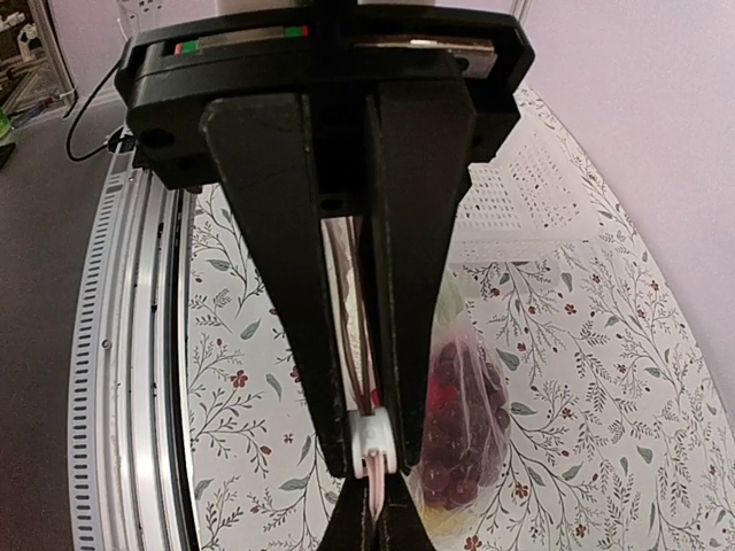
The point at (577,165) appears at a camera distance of 65cm.
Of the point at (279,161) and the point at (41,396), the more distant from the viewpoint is the point at (41,396).
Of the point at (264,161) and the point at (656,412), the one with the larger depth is the point at (656,412).
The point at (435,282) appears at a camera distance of 7cm.
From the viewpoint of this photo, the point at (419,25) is 8cm away.
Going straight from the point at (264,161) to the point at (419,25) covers 5cm.
